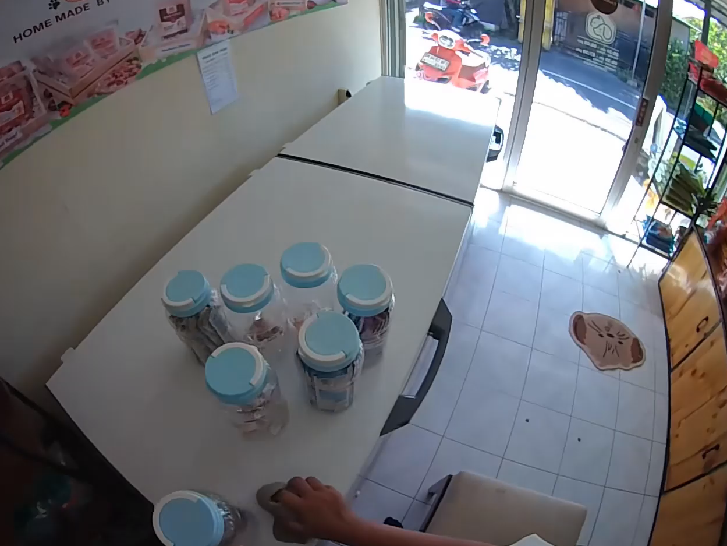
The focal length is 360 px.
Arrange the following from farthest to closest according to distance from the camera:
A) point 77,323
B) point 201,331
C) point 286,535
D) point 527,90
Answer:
point 527,90
point 77,323
point 201,331
point 286,535

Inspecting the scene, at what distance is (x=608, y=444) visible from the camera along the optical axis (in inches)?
51.49

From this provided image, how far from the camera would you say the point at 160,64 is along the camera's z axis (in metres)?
0.777

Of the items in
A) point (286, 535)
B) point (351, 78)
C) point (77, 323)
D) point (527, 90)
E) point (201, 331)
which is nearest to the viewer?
point (286, 535)

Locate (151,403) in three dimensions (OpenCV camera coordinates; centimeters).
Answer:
(-40.5, 26.6, 57.7)

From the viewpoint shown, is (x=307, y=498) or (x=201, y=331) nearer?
(x=307, y=498)

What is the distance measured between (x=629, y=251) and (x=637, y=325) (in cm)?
72.8

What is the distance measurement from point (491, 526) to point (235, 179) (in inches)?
54.24

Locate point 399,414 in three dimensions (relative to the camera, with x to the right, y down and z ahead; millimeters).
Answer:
(75, 268, 643)

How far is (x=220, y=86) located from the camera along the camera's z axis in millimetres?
1025

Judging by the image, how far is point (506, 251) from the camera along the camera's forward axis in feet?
7.096

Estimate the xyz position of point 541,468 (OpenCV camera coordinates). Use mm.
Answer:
(820, 852, 1266)

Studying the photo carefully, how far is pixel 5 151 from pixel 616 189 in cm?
316.6

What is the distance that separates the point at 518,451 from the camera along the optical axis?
1334 mm

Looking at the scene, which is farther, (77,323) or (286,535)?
(77,323)

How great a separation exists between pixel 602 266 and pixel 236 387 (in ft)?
8.906

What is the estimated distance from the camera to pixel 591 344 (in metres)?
1.632

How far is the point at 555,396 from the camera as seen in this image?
4.902ft

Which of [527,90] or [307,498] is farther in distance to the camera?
[527,90]

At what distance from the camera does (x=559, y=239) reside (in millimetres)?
2196

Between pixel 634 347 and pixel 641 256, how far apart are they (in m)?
1.065

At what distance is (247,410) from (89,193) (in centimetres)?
69.7

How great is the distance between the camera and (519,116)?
6.910 feet
